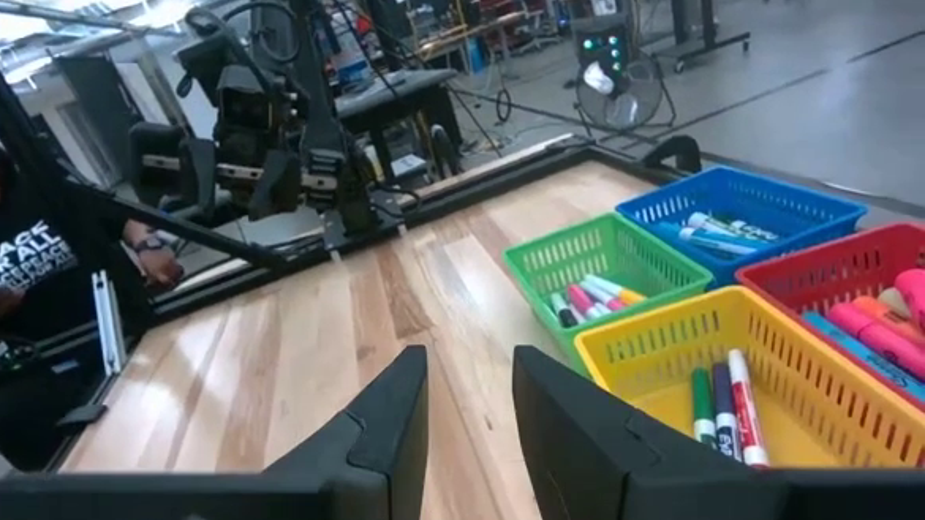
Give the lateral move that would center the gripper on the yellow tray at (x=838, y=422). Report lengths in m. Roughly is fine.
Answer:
right: 0.20
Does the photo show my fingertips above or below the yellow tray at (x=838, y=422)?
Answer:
Above
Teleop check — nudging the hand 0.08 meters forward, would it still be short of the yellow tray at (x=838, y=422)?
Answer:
Yes
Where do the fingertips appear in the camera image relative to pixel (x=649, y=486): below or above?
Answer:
Above
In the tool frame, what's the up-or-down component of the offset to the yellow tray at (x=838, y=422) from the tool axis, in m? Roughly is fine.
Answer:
down: 0.11
